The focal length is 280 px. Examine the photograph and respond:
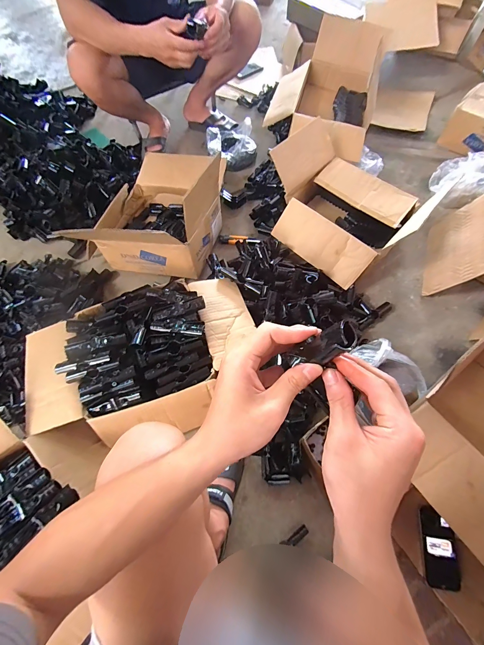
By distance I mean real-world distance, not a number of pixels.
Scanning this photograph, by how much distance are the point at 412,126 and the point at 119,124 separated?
4.458ft

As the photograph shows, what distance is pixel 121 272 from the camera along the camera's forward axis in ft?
3.24

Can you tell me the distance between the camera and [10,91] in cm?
115.5

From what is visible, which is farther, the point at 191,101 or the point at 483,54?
the point at 483,54

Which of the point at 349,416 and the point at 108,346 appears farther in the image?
the point at 108,346

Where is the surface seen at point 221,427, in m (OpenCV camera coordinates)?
(-0.018, 0.091, 0.244)

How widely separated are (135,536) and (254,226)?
95.9 cm

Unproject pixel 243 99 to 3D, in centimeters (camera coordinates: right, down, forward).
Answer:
(0.6, -107.4, 136.7)

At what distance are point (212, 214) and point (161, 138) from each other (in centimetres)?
55.7

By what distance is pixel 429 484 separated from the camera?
558 mm

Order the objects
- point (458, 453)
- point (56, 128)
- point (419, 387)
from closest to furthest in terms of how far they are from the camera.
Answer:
point (458, 453) → point (419, 387) → point (56, 128)

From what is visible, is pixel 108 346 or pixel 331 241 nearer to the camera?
pixel 108 346

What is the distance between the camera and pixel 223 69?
1.10 metres

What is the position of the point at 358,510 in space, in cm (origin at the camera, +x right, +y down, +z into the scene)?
(8.9, 14.5, 21.8)

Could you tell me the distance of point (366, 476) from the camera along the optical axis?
217 mm

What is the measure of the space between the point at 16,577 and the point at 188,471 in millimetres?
186

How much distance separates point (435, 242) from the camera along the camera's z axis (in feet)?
3.15

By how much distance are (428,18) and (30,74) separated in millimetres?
2044

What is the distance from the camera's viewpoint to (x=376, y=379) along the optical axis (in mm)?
241

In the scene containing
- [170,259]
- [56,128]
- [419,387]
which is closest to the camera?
[419,387]

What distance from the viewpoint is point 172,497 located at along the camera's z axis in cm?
25.4

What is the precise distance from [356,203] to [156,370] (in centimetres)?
80.5

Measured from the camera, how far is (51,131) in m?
1.21
